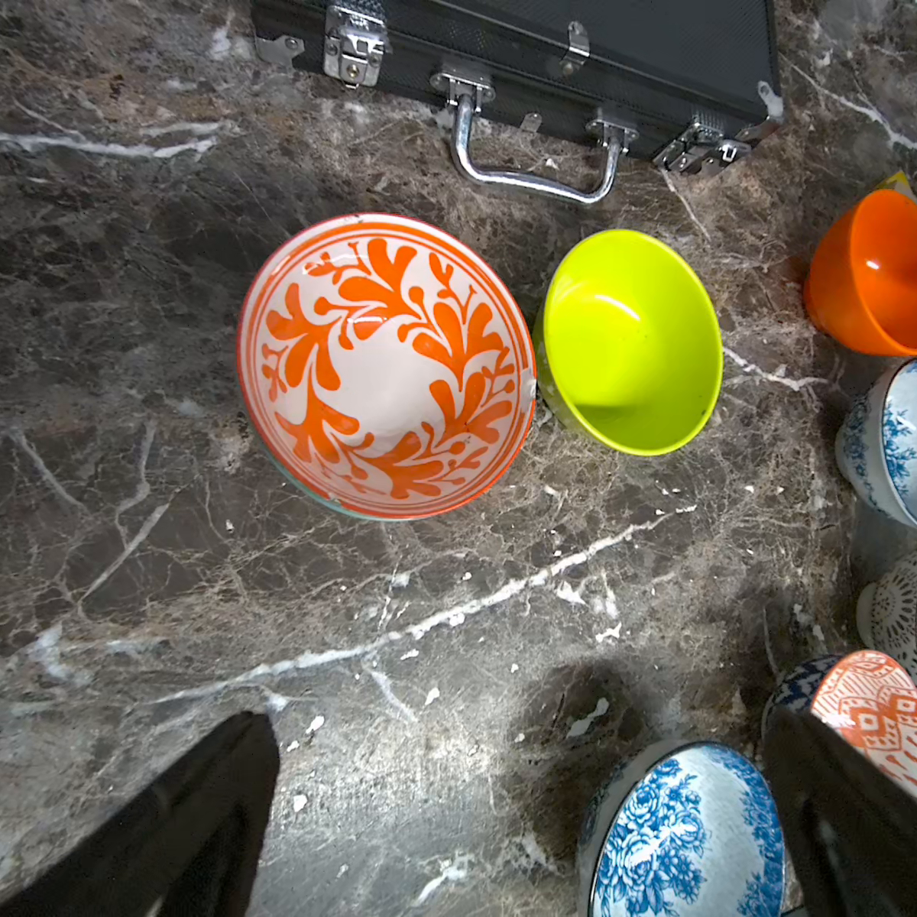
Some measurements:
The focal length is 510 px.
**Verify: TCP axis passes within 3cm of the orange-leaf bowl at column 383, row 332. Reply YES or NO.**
NO

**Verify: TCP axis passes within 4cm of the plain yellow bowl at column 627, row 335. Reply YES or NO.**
NO

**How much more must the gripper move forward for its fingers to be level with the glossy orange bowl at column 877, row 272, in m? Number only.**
0.347

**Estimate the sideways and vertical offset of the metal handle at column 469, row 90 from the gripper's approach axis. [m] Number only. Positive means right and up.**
[-0.027, 0.122]

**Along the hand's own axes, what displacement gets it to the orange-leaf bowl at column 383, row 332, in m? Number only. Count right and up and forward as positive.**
[-0.064, 0.023, 0.173]

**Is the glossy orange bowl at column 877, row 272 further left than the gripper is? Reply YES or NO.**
NO

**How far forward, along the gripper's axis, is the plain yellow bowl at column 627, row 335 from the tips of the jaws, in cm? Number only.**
23.9

